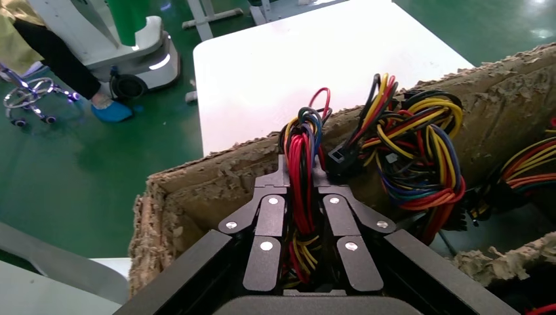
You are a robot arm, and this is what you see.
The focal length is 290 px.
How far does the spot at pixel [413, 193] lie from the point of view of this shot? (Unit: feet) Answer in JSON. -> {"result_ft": 0.5}
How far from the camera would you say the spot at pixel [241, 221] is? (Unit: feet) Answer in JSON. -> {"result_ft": 0.3}
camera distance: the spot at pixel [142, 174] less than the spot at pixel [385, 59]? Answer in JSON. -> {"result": false}
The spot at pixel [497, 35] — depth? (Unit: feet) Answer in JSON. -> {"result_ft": 5.1}
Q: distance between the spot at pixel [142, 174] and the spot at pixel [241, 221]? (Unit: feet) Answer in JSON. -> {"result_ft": 4.5}
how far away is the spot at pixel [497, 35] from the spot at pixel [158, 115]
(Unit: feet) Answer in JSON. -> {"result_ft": 6.3}
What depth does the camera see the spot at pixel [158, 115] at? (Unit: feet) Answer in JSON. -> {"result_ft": 5.2}
